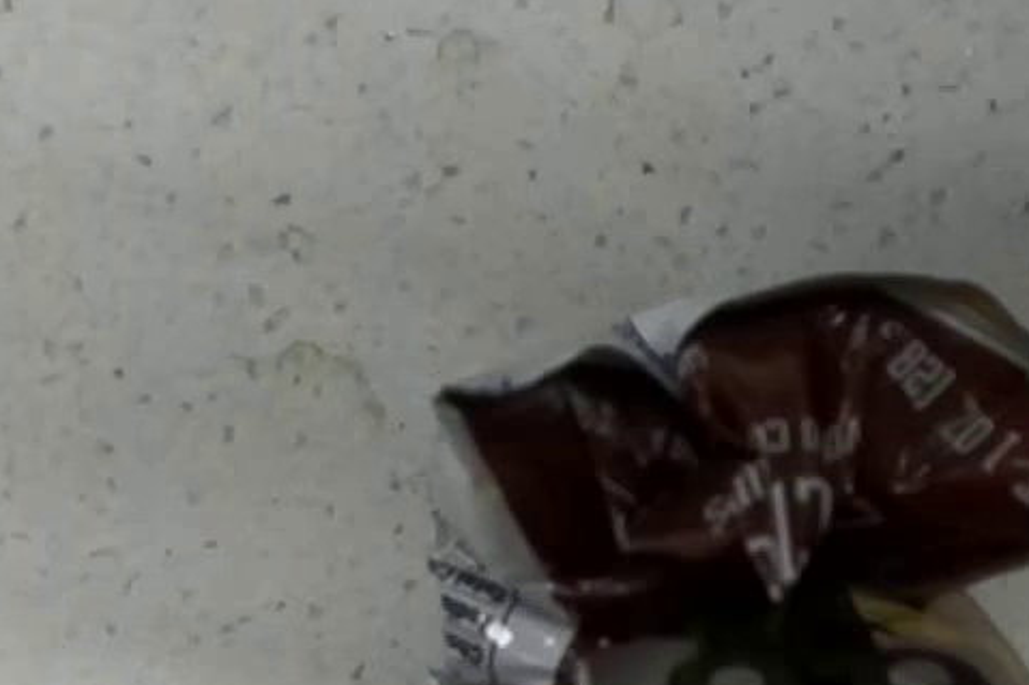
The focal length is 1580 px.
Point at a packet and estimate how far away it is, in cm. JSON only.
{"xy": [838, 439], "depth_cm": 14.7}
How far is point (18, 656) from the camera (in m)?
0.291
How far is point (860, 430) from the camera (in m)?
0.148
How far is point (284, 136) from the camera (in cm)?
24.6
